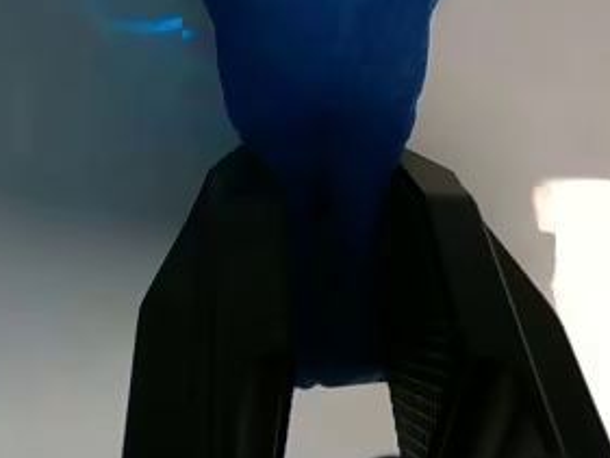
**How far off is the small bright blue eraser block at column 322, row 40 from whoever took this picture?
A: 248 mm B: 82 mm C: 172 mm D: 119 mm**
D: 119 mm

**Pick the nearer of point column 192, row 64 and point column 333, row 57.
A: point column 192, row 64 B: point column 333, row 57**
B: point column 333, row 57

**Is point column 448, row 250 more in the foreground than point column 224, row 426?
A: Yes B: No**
B: No

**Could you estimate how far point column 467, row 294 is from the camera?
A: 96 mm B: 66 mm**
A: 96 mm

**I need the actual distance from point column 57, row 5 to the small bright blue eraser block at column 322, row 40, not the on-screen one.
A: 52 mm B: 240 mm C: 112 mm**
A: 52 mm

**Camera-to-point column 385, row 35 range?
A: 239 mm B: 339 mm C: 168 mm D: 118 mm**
D: 118 mm

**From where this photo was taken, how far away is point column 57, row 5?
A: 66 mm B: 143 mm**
B: 143 mm

